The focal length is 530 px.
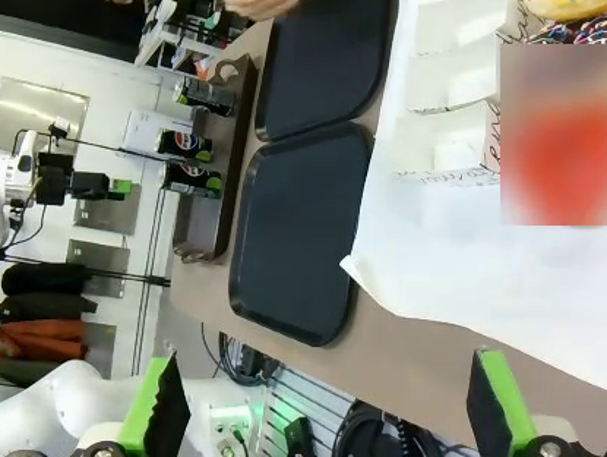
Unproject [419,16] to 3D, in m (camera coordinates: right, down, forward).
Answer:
(0.107, -0.196, 0.459)

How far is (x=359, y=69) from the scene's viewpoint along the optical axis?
630mm

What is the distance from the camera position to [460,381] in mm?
415

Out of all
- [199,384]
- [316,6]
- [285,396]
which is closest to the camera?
[316,6]

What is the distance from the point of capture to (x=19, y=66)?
3310 mm

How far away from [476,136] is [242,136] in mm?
608

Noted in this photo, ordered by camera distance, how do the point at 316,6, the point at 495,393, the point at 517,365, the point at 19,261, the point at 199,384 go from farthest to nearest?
the point at 19,261
the point at 199,384
the point at 316,6
the point at 517,365
the point at 495,393

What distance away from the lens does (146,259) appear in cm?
378.8

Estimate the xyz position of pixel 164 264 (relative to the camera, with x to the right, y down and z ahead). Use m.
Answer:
(-1.031, 0.268, 3.839)

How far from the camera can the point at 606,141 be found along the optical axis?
0.29 meters

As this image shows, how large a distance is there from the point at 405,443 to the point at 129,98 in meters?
3.56

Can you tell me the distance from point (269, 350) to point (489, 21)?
0.50 metres

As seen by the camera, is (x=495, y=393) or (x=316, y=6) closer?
(x=495, y=393)

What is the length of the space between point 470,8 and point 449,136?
0.11 m

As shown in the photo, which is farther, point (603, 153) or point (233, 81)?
point (233, 81)

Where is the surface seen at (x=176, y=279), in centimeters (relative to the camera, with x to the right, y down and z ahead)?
(-28.2, 11.2, 114.8)

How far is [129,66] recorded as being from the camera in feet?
11.97

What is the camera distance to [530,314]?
34.9cm

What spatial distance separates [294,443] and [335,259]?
0.42m

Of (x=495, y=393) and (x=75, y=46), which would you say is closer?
(x=495, y=393)

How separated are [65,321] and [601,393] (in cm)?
371.7

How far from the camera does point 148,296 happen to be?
3787 millimetres

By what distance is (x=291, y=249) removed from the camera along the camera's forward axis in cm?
70.2
